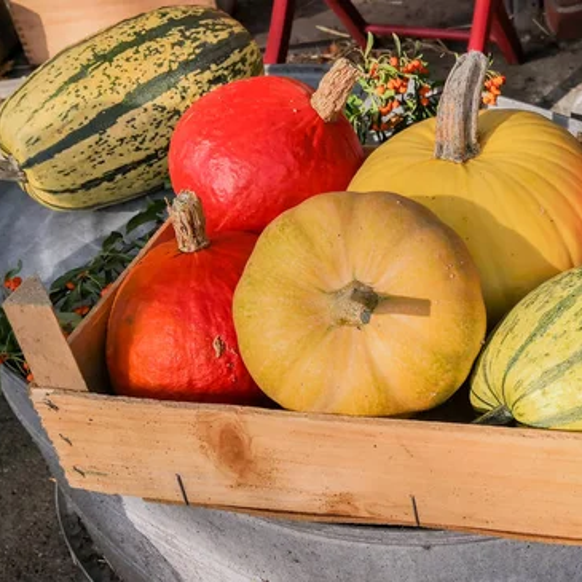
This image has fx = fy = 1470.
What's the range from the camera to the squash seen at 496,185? I'd say 105.6 cm.
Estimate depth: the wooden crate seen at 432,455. That's 95.2 cm.
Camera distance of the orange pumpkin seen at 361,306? Approximately 92.7 cm.
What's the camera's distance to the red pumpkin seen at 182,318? The camera is 103.1 cm from the red pumpkin seen at 182,318.
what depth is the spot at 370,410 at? Somewhere near 97.0 cm.
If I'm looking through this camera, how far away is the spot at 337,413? Looks like 97.1 cm.
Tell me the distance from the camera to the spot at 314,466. Around 98.3 cm.
